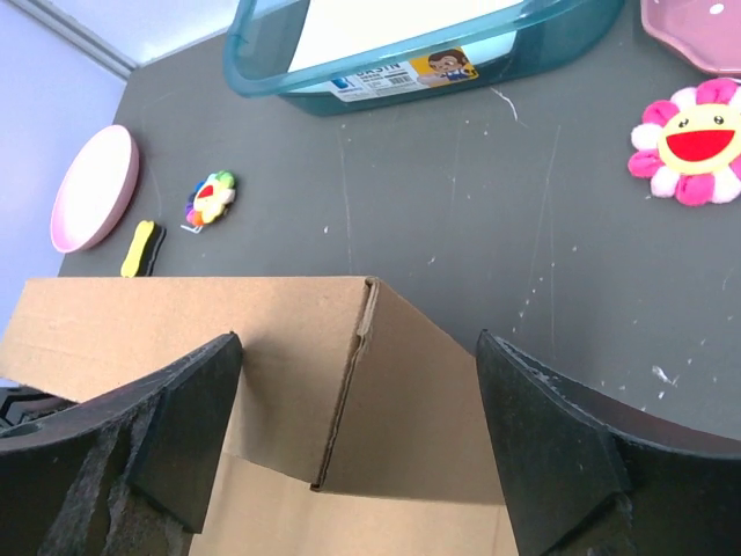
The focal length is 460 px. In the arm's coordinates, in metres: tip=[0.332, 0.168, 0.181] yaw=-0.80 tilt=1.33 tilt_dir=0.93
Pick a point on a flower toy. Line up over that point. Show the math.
Flower toy: at (688, 136)
Where the gripper would land: (359, 343)
Gap right in the image ≈ 0.125 m
Gap up in the image ≈ 0.134 m
Image right, in the arm's axes = (cos(yaw), sin(yaw)) = (cos(-0.80), sin(-0.80)) = (0.697, -0.717)
Image up, in the arm's axes = (-sin(yaw), cos(yaw)) = (0.717, 0.697)
Move = gap right × image right + gap up × image up = 0.125 × (0.697, -0.717) + 0.134 × (0.717, 0.697) = (0.183, 0.004) m
Target = tip + move = (0.332, 0.168) + (0.183, 0.004) = (0.515, 0.172) m
Length of the move = √(0.183² + 0.004²) = 0.183 m
Lined up before moving (within 0.02 m)? 0.183 ≥ 0.02, so no
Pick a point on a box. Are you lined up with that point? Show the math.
Box: at (336, 43)
Where the gripper would land: (359, 343)
Gap right in the image ≈ -0.098 m
Gap up in the image ≈ 0.315 m
Image right, in the arm's axes = (cos(yaw), sin(yaw)) = (cos(-0.80), sin(-0.80)) = (0.697, -0.717)
Image up, in the arm's axes = (-sin(yaw), cos(yaw)) = (0.717, 0.697)
Move = gap right × image right + gap up × image up = -0.098 × (0.697, -0.717) + 0.315 × (0.717, 0.697) = (0.158, 0.290) m
Target = tip + move = (0.332, 0.168) + (0.158, 0.290) = (0.490, 0.458) m
Length of the move = √(0.158² + 0.290²) = 0.330 m
Lined up (within 0.02 m)? 0.330 ≥ 0.02, so no
